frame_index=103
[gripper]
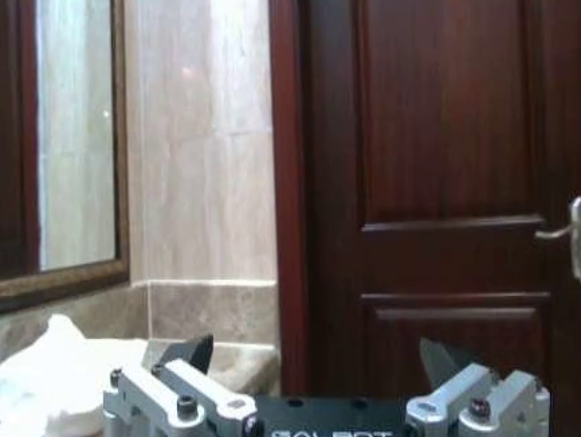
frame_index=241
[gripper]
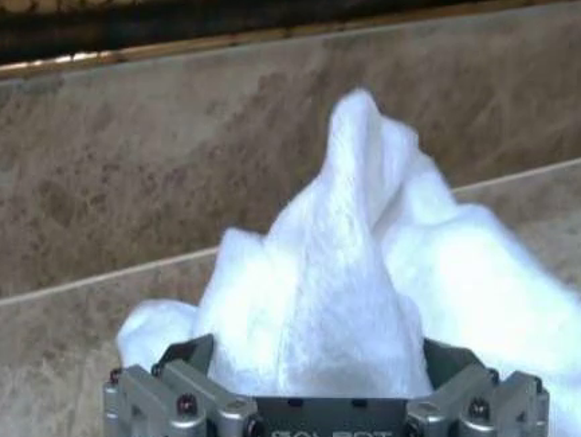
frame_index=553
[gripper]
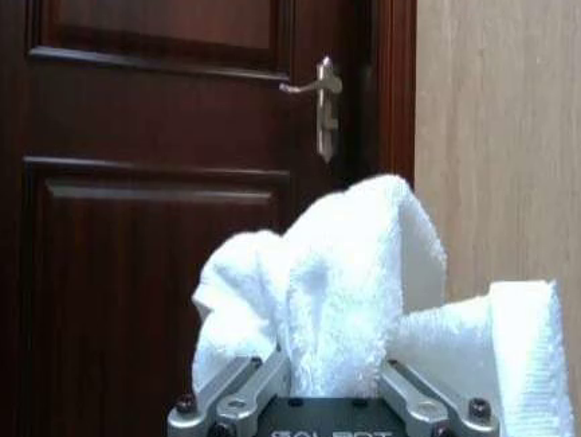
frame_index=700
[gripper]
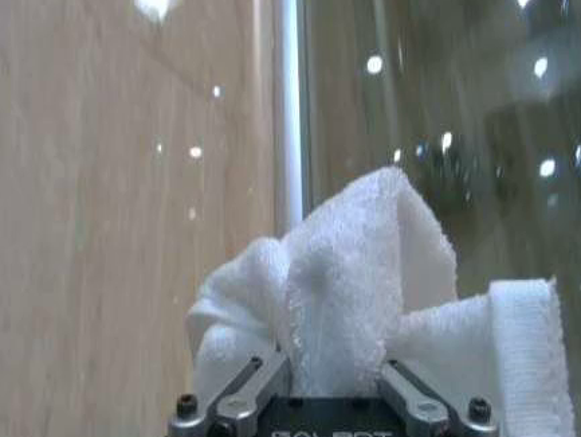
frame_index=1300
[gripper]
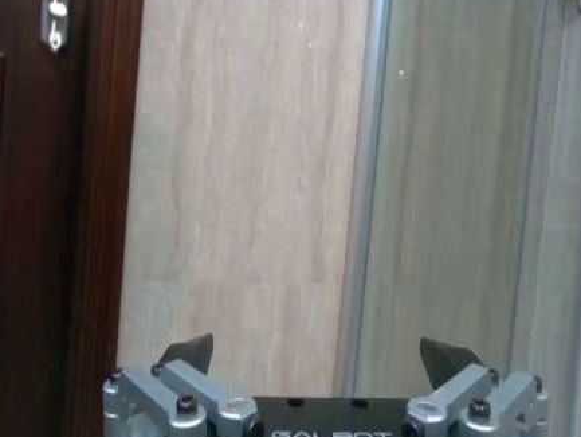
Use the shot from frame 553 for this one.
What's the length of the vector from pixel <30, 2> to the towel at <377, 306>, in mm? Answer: Roughly 759 mm.
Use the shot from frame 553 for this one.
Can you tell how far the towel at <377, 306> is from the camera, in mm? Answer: Roughly 173 mm.
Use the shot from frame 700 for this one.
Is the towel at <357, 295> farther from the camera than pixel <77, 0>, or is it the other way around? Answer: Pixel <77, 0>.
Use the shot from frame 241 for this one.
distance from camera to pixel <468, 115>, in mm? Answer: Roughly 335 mm.
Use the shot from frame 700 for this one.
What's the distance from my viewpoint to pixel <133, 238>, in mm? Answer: Roughly 364 mm.
